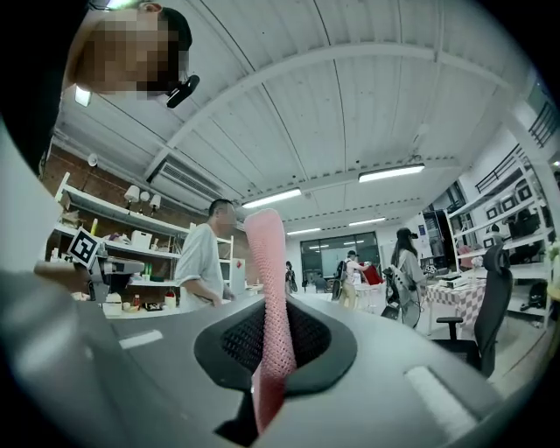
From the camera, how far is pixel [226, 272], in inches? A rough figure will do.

108 in.

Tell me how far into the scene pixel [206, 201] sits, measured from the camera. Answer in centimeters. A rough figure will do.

246 cm.

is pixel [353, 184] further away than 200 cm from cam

Yep.

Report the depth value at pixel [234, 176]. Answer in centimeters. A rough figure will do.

232 cm.

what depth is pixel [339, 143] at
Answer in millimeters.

1659 mm.

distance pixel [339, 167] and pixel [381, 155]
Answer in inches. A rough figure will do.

30 in.

